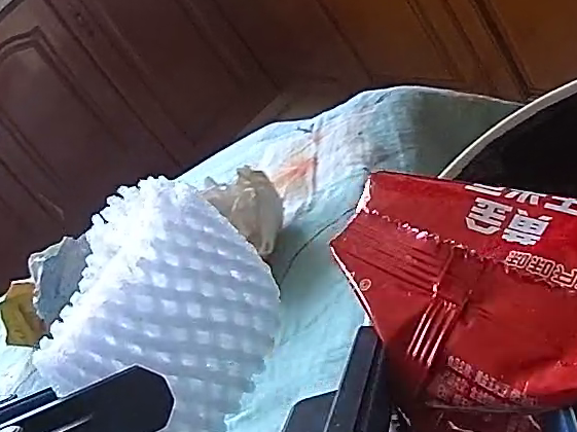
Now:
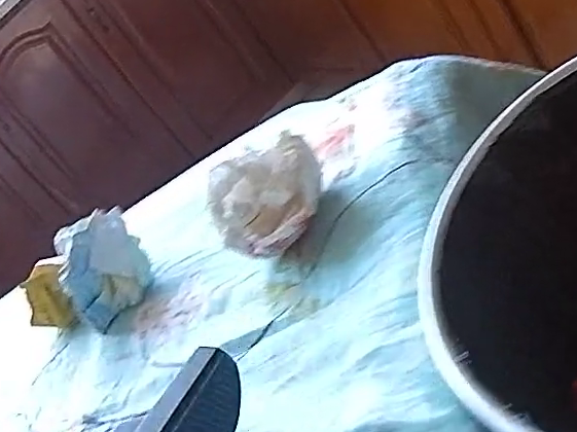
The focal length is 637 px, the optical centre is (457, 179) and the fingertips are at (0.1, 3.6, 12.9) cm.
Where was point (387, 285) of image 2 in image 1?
[338, 329]
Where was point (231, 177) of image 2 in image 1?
[194, 208]
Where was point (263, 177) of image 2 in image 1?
[224, 212]
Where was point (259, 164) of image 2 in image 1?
[221, 198]
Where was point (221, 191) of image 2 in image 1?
[182, 222]
